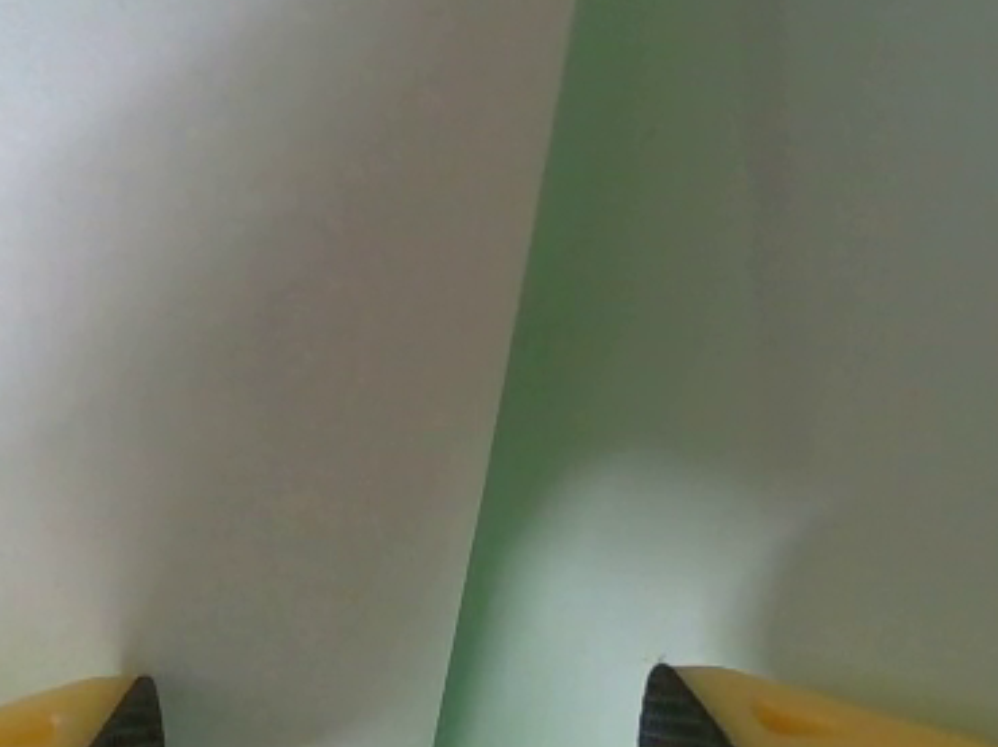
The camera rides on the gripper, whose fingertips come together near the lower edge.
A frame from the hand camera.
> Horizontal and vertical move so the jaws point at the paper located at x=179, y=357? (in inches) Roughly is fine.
1 left, then 1 up
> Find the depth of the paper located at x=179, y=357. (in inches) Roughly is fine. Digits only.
4
